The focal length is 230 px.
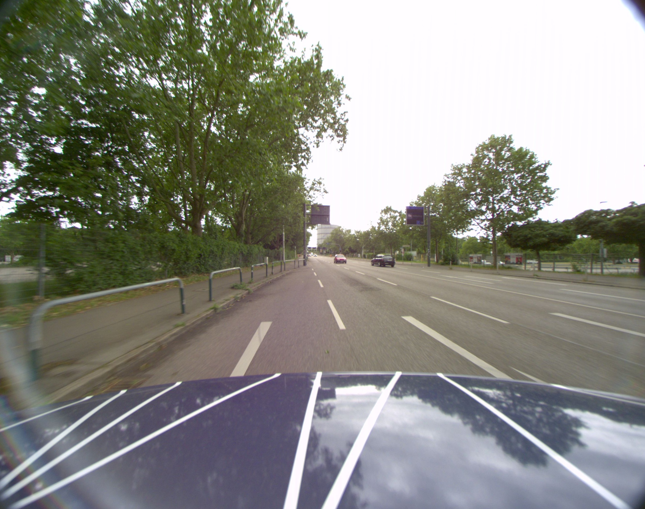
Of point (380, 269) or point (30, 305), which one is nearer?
point (30, 305)

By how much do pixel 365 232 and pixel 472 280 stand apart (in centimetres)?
5309

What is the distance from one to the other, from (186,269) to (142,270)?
2728 millimetres

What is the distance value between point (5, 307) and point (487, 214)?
34.1m

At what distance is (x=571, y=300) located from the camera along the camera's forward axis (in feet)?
26.0

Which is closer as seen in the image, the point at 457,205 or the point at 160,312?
the point at 160,312

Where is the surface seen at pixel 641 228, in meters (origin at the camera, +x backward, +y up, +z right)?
(-12.99, 1.40, 17.40)

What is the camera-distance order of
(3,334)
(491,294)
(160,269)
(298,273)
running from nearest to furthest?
(3,334)
(491,294)
(160,269)
(298,273)

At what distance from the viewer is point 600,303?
728 cm

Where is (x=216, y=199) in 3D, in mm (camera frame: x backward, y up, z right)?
(-13207, 3100, -5999)

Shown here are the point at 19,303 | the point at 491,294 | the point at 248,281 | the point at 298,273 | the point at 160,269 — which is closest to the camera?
the point at 19,303

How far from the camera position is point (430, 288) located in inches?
399

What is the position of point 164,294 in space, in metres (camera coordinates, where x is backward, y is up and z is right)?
(-8.68, -1.52, -5.91)

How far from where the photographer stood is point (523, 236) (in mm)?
20889

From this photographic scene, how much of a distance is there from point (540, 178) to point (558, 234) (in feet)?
22.2

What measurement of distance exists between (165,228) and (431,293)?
80.7ft

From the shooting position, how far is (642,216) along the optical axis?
13.0 m

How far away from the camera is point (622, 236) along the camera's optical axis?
14556 millimetres

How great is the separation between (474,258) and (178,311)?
32.1m

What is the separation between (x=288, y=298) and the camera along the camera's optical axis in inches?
346

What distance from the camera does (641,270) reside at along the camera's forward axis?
562 inches

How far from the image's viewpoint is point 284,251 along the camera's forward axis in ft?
117

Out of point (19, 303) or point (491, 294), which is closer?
point (19, 303)
